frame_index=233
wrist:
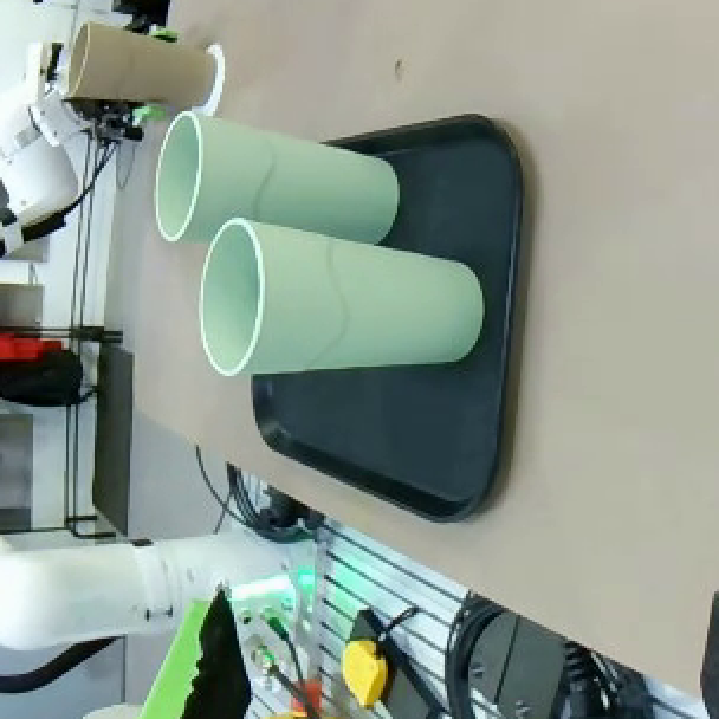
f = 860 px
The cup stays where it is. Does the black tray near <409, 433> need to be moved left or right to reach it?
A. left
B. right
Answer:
A
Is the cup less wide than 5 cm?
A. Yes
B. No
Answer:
B
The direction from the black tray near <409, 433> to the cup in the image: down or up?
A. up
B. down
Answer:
A
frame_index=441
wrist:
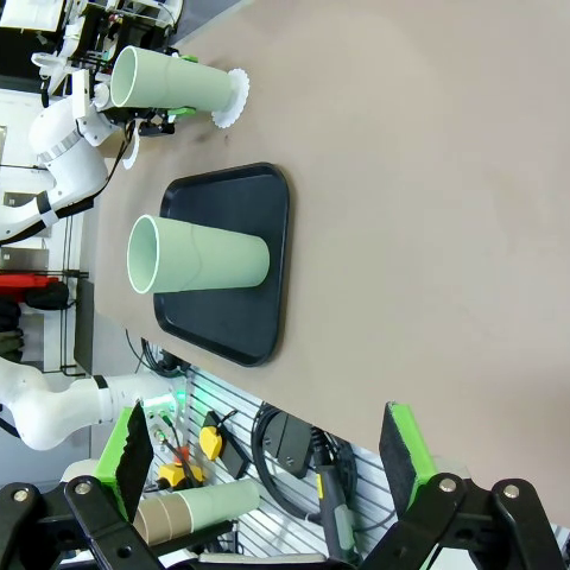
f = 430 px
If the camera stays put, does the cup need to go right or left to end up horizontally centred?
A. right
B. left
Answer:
A
